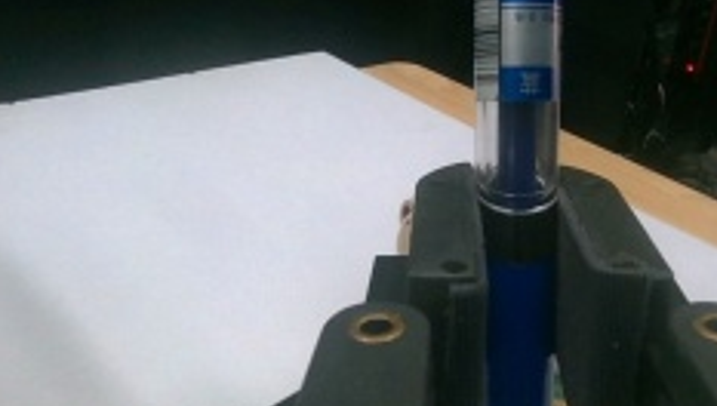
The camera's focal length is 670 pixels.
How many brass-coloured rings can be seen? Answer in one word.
Two

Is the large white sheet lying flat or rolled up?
It is lying flat.

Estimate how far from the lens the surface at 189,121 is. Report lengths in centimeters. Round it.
46 centimetres

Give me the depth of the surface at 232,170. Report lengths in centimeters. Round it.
41 centimetres

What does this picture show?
A dark gripper is holding a blue pen with a clear section above a table with a white surface on it.

